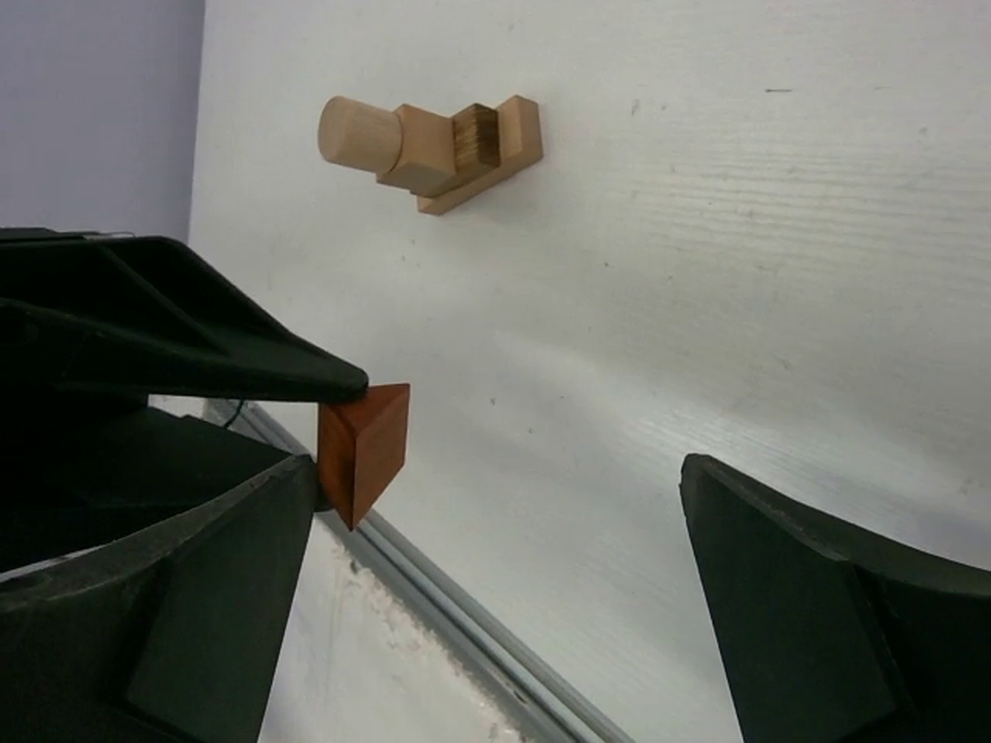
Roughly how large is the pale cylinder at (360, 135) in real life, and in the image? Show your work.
True size: about 3.7 cm
Opposite edges: (320, 124), (400, 147)
Apparent size = sqrt((400 - 320)^2 + (147 - 124)^2) = 83 px
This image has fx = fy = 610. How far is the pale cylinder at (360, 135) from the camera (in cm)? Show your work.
Distance = focal length * true size / apparent size = 610 * 3.7 / 83 = 27.2 cm
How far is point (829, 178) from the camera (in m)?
0.198
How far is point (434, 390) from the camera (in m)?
0.366
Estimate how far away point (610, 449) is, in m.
0.266
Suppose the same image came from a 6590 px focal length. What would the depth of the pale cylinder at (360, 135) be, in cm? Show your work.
Distance = focal length * true size / apparent size = 6590 * 3.7 / 83 = 293.8 cm
